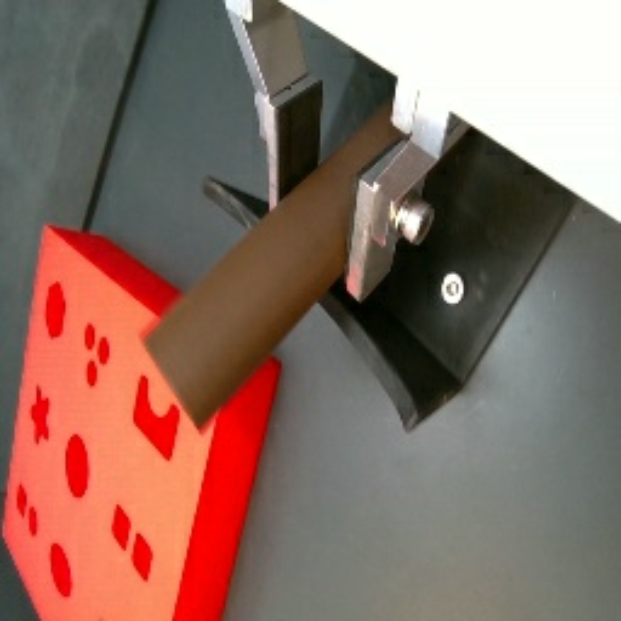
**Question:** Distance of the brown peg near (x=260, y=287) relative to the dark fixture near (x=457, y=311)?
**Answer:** 0.10 metres.

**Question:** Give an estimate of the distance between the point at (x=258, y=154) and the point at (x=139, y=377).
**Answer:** 0.13 metres.

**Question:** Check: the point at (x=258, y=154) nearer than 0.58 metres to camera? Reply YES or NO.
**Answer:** YES.

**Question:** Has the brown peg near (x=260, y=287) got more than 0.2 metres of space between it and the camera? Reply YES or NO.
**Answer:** NO.

